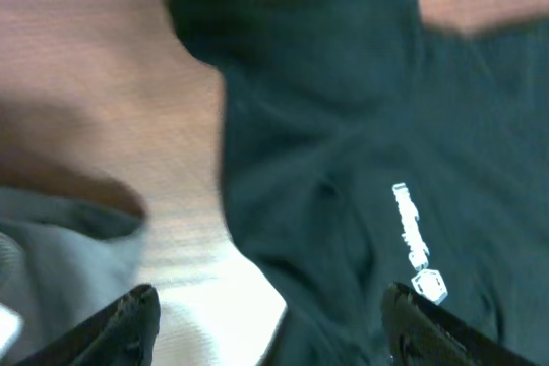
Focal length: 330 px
(1) Does the end effector have to travel left to line up with the grey fabric @ (44, 249)?
a) No b) Yes
Solution: b
(2) The grey fabric @ (44, 249) — how far ahead of the fingertips along the approach axis?
a) 14.8 cm b) 9.5 cm c) 23.0 cm d) 6.1 cm
Solution: d
